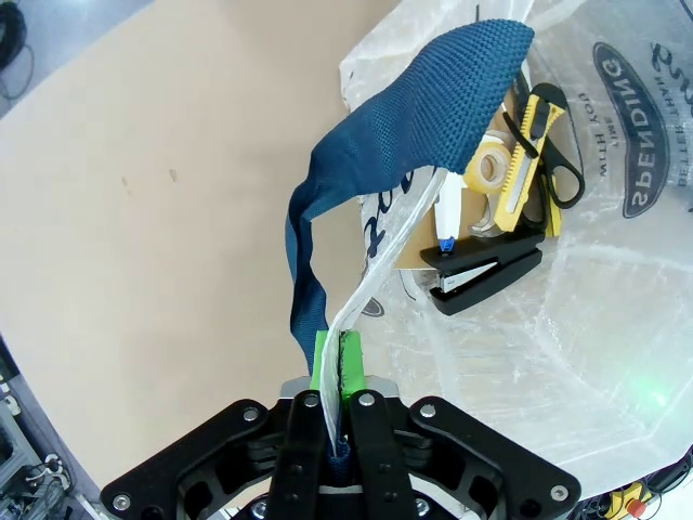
is the camera less than 19 cm away from pixel (164,342)
Write 1 for yes and 0 for no.
=> 0
How far off is pixel (44,160) from whoever took this picture? Give it in centimetres. Tell me briefly.
=> Pixel (44,160) sits about 34.8 cm away.
I'd like the distance from the camera to pixel (131,275). Give it in centimetres. Tell me briefly.
=> Depth: 37.8 cm.
How far away from the viewer does pixel (347,410) sit? Give it in centimetres. Tell me briefly.
=> The depth is 11.5 cm.
Say the depth of pixel (190,67). Give it in centimetres. Tell me briefly.
=> Roughly 33.0 cm from the viewpoint.
depth of pixel (258,215)
Give it in centimetres. Tell me briefly.
=> That's 36.3 cm.
